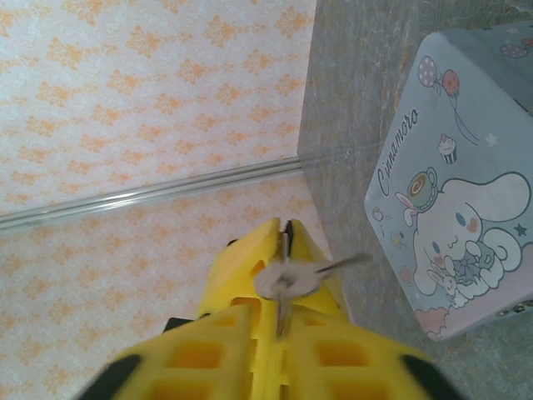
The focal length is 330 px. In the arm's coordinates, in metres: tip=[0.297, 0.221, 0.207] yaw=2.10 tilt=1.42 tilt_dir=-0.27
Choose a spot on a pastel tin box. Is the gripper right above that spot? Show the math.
Pastel tin box: at (454, 209)
Going straight down, the gripper lands at: (315, 309)
Error right in the picture ~ -0.035 m (measured parallel to the ground, though from here the point appears right of the landing spot)
Error up in the picture ~ -0.073 m (measured parallel to the ground, though from here the point appears above the landing spot)
Picture right, in the arm's axes = (cos(yaw), sin(yaw)) = (cos(2.10), sin(2.10)) = (-0.505, 0.863)
Picture up, in the arm's axes = (-sin(yaw), cos(yaw)) = (-0.863, -0.505)
Move = error right * picture right + error up * picture up = -0.035 * (-0.505, 0.863) + (-0.073) * (-0.863, -0.505) = (0.081, 0.007) m
Target = tip + move = (0.297, 0.221) + (0.081, 0.007) = (0.378, 0.228) m
Length of the move = sqrt(0.081**2 + 0.007**2) = 0.081 m
Lined up (within 0.02 m)? 0.081 >= 0.02, so no
